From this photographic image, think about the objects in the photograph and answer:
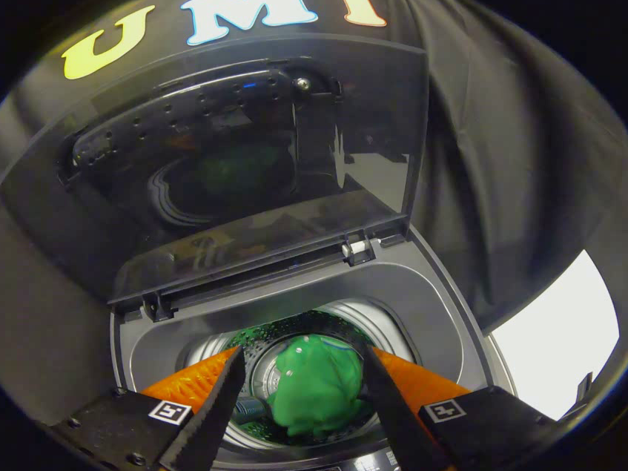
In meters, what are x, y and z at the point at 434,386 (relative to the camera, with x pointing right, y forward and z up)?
(0.058, 0.079, -0.080)

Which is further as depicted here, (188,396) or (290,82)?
(290,82)

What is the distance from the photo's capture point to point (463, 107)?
1.716 ft

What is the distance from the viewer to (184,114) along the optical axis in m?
0.12

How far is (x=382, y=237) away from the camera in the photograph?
28.2 centimetres

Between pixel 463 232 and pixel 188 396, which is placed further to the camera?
pixel 463 232

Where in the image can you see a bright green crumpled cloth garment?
(316, 386)

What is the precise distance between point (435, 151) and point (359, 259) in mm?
755

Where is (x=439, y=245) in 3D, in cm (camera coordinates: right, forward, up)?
(53.8, 92.5, -4.2)

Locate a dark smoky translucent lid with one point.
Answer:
[212,158]

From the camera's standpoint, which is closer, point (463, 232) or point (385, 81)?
point (385, 81)

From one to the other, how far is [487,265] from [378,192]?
2.342 feet

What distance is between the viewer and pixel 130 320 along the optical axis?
0.22 m

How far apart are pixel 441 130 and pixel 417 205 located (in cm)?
43.9

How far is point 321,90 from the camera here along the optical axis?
0.14m

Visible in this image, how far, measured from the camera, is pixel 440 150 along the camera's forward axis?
72.4 cm

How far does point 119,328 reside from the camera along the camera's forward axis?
20.7 centimetres

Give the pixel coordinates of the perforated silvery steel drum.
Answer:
(271, 344)

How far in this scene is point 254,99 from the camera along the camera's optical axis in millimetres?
133

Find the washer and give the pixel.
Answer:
[443,315]

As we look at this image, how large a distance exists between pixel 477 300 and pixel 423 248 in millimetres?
765
